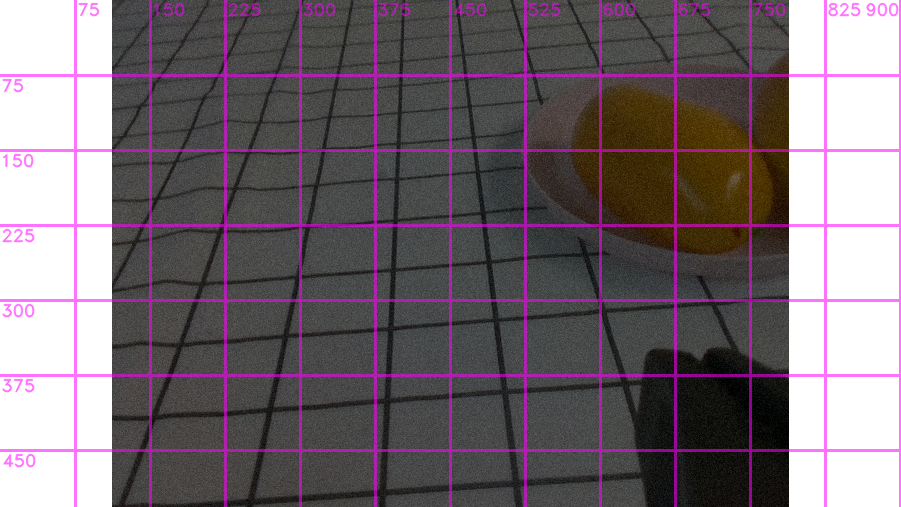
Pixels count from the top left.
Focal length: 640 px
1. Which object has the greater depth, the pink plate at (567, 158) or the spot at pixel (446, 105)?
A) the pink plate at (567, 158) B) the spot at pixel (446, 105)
B)
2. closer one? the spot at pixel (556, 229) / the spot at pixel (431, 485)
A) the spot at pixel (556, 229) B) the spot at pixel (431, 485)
B)
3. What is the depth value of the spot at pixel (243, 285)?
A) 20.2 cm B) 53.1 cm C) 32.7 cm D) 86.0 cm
C)
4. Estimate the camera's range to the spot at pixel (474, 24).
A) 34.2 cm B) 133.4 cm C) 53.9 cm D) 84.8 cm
C)
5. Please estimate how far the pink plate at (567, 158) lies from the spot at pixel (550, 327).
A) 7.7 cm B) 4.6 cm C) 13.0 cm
C)
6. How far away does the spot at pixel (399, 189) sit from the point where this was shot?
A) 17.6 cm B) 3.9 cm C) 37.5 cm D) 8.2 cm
C)
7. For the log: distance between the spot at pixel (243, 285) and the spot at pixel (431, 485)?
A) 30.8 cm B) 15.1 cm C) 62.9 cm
B)
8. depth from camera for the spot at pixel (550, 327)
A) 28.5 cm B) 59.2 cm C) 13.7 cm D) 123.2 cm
A)
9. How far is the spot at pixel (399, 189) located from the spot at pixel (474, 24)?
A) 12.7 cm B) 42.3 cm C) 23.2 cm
C)
